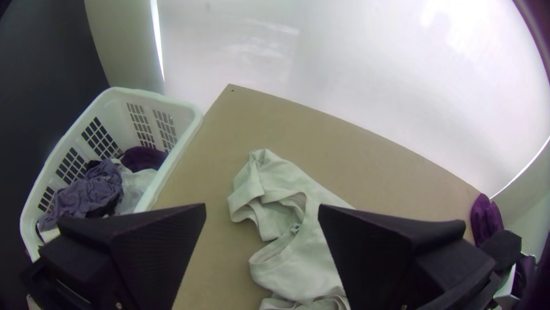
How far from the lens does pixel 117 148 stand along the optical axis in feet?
1.889

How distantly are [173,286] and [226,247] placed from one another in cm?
23.1

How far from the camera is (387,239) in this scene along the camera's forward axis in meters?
0.052

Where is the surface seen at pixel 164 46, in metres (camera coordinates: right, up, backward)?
(-0.365, 0.425, -0.594)

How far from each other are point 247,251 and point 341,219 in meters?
0.240

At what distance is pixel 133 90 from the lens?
454mm

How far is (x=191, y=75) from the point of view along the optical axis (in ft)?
2.201

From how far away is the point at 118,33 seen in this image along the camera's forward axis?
587mm

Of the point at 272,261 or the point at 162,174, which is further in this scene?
the point at 162,174

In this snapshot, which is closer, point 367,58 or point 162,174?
point 162,174

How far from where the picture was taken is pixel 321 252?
0.275 metres

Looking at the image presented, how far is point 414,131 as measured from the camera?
515mm

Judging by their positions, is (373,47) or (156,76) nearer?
(373,47)

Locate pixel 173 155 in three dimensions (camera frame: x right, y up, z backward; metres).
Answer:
(-0.166, 0.006, -0.351)

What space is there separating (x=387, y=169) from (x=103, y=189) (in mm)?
759

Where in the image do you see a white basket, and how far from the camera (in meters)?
[181,146], 0.364 meters

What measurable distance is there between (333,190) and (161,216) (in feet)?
1.140

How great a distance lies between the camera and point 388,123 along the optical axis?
540 millimetres
